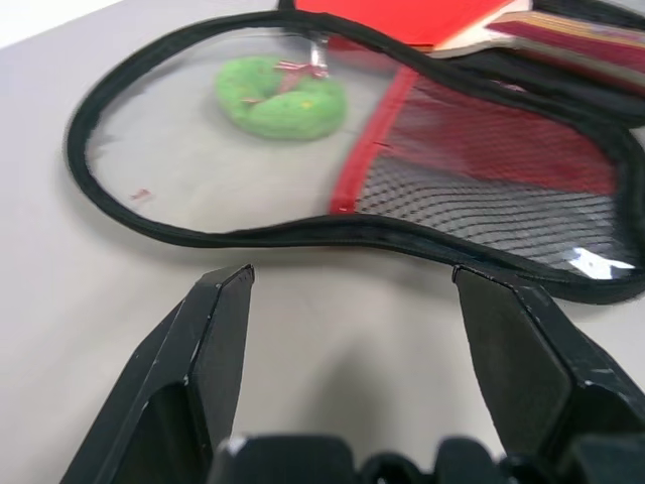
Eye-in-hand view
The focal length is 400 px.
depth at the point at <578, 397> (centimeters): 6.1
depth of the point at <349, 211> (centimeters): 14.8
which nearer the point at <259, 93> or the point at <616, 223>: point at <616, 223>
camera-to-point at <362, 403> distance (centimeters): 11.3
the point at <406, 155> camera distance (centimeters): 17.7
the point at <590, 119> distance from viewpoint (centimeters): 19.2
